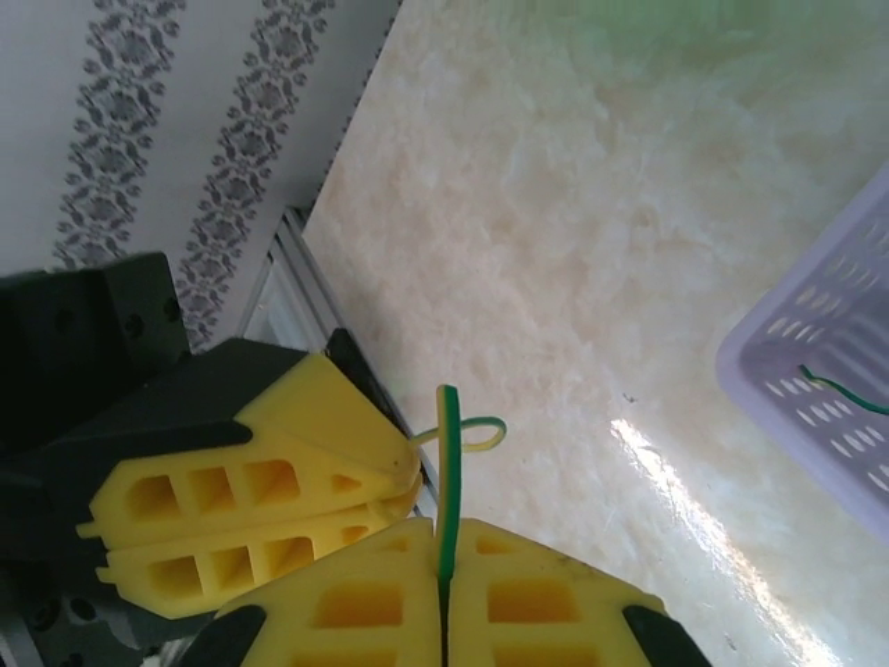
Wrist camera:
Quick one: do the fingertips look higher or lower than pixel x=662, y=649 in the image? higher
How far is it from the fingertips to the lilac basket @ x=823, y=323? 22.1 cm
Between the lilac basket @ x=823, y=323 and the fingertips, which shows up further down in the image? the fingertips
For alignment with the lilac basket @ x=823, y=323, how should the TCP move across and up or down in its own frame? right by 16.5 cm / down by 2.4 cm
